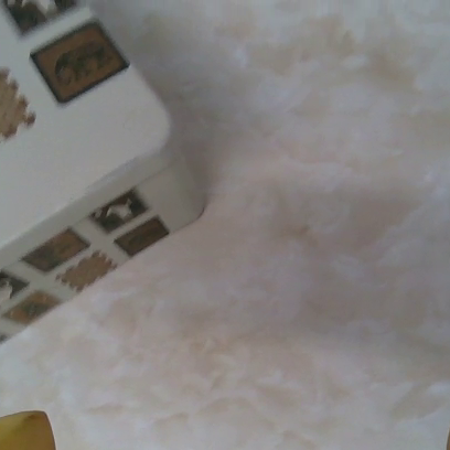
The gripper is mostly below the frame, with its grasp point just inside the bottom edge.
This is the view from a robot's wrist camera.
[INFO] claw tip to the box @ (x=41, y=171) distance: 15.7 centimetres.
